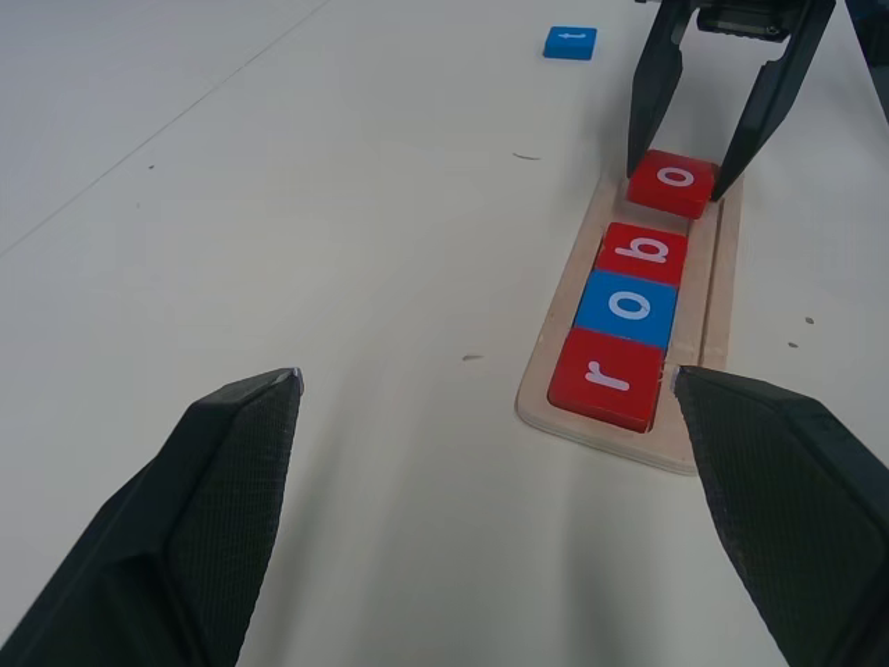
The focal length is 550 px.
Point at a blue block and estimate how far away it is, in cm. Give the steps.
Pixel: (570, 42)
Edge pixels: (545, 42), (595, 44)
Size in pixels = sqrt((595 - 545)^2 + (44 - 42)^2) = 50 px
Real size ≈ 3.0 cm
Distance from the camera = focal length * real size / size in pixels = 550 * 3.0 / 50 = 33.0 cm
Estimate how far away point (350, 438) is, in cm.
17.1
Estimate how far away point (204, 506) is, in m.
0.065
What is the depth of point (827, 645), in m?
0.066
